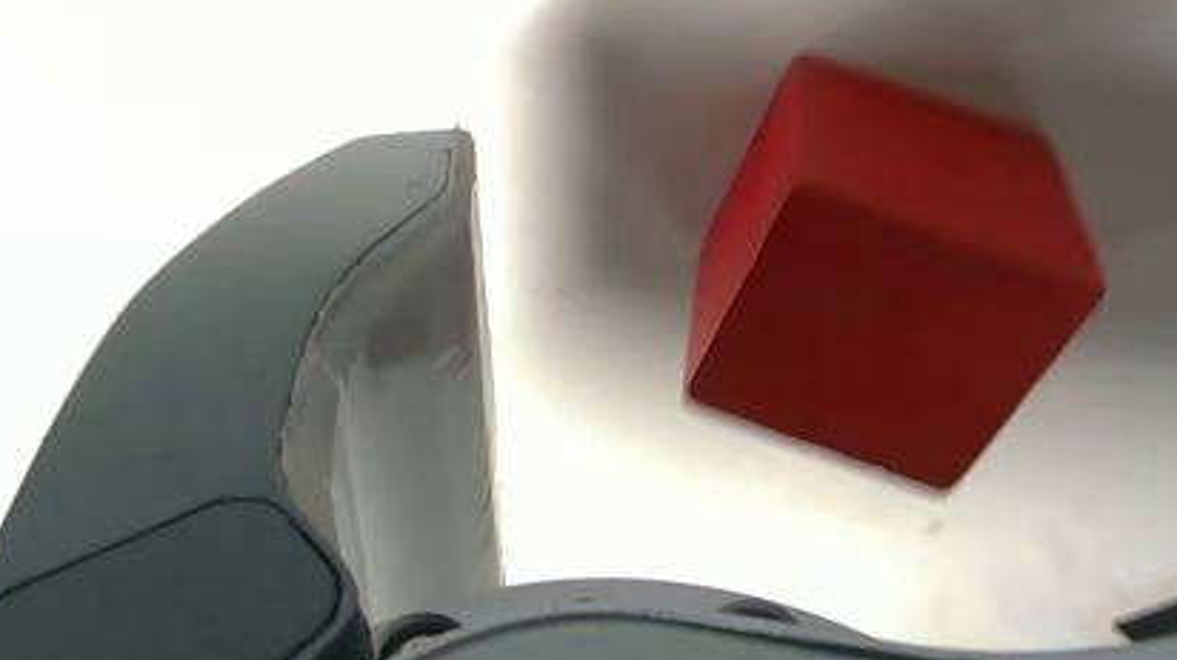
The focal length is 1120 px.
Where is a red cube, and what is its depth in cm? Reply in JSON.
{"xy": [901, 270], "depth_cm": 14.1}
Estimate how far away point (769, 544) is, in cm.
22.5
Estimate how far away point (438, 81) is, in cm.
18.8
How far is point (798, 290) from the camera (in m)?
0.15
